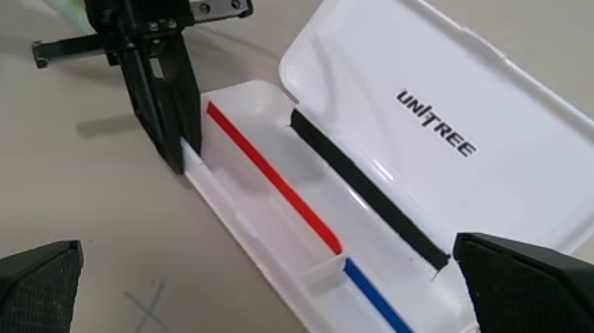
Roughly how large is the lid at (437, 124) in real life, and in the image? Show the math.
Actual size ~ 19.0 cm
Opposite edges: (306, 27), (588, 237)
Size in the image = sqrt((588 - 306)**2 + (237 - 27)**2) = 352 px
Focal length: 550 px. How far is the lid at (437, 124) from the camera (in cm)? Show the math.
Depth = focal length * actual size / size in the image = 550 * 19.0 / 352 = 29.7 cm
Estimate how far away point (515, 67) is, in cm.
26.8
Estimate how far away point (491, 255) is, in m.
0.090
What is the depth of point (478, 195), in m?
0.285
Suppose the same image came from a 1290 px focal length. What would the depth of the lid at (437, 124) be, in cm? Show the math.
Depth = focal length * actual size / size in the image = 1290 * 19.0 / 352 = 69.6 cm
